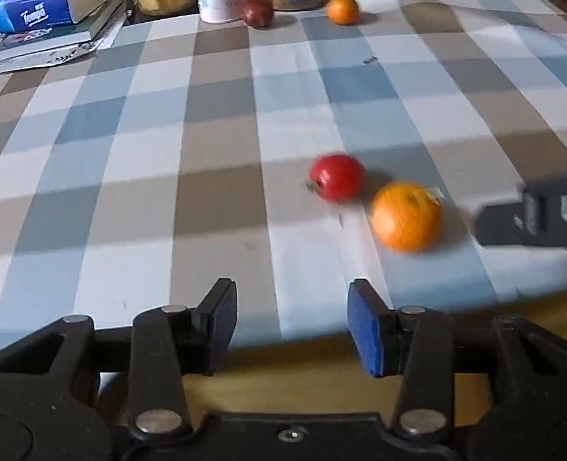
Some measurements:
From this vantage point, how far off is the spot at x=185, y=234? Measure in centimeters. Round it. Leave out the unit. 29
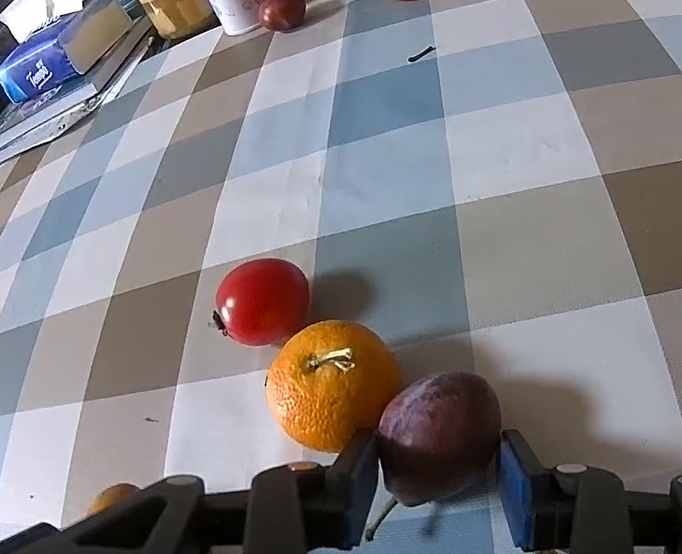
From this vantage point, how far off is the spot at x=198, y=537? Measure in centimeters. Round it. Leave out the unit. 8
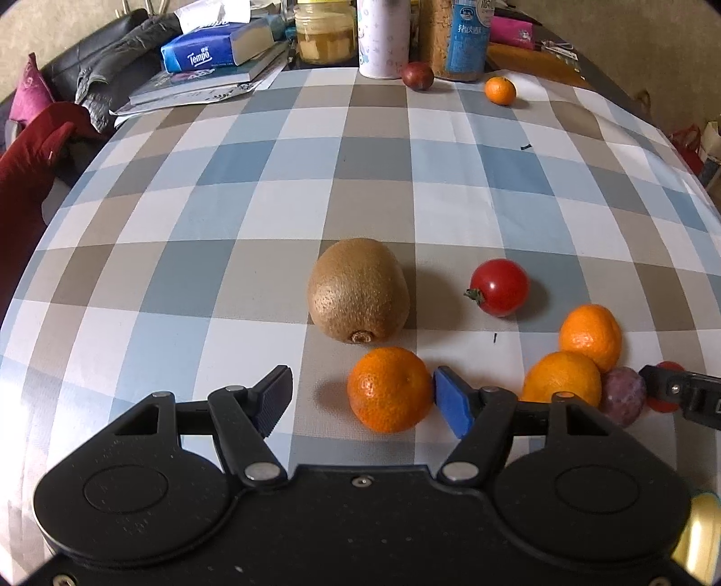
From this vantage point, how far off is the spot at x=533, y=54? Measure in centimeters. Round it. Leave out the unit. 41
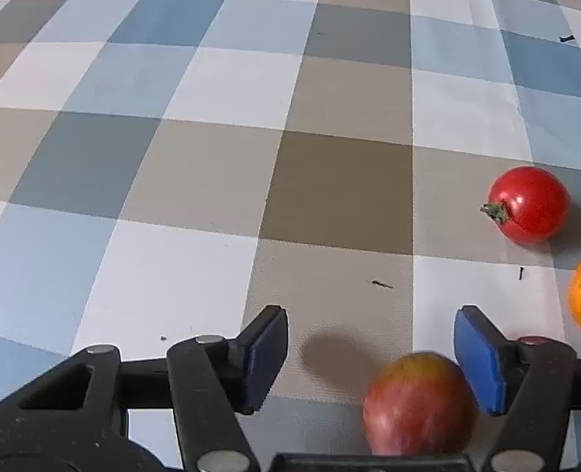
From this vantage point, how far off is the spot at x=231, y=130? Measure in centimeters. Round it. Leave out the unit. 24
